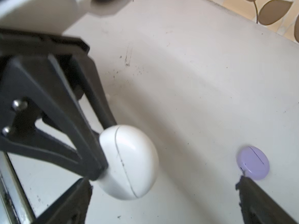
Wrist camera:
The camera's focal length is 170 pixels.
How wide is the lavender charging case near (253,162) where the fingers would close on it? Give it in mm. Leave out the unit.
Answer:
48
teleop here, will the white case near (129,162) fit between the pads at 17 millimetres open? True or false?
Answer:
false
